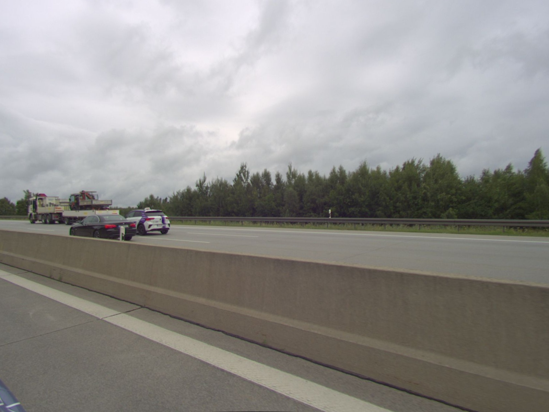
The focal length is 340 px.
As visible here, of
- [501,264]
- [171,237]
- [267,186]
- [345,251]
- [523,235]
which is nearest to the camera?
[501,264]

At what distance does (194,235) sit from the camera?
20.1 meters

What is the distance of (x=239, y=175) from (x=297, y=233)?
60353 mm

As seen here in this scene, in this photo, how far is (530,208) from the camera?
45464 mm

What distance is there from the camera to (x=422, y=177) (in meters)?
56.8

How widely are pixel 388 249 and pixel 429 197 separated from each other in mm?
46277

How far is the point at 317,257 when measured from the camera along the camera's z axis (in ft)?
35.1

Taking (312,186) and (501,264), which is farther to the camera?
(312,186)

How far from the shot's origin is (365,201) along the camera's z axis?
2201 inches

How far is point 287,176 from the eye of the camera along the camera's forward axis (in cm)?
7261

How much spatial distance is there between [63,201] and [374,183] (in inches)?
1748

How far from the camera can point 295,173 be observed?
241ft

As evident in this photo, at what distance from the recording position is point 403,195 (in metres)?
53.5

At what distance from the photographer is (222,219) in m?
30.1

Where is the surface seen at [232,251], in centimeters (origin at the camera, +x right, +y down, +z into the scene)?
(-153, 161, 1225)

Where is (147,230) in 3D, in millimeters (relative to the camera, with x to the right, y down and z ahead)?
(-5164, 989, 13697)

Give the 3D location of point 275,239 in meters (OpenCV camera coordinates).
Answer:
(0.00, 1.61, 17.21)

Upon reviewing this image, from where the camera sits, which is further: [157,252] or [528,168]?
[528,168]

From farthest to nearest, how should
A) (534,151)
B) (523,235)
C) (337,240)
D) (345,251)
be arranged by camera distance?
(534,151)
(523,235)
(337,240)
(345,251)

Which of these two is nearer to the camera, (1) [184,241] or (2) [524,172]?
(1) [184,241]

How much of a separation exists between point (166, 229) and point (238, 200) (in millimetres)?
59668

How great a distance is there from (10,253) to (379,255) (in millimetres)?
10758

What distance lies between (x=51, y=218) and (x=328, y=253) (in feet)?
127
